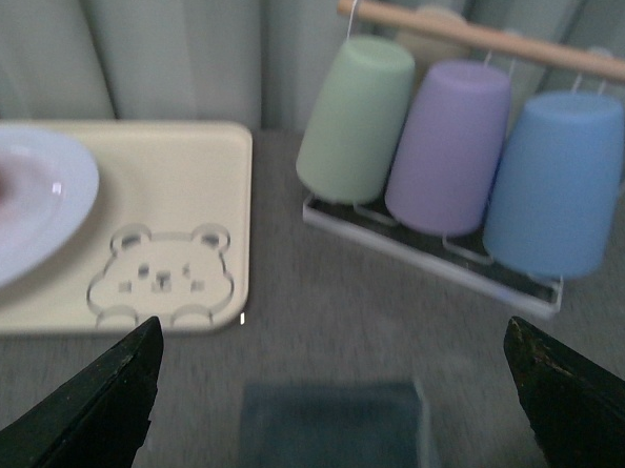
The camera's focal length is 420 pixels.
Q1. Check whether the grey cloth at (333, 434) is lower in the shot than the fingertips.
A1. Yes.

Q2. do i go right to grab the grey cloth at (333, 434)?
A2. yes

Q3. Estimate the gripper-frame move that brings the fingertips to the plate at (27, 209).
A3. Move 259 mm to the left, 108 mm down and 277 mm forward.

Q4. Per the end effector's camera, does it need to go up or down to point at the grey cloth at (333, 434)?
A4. Move down in the image.

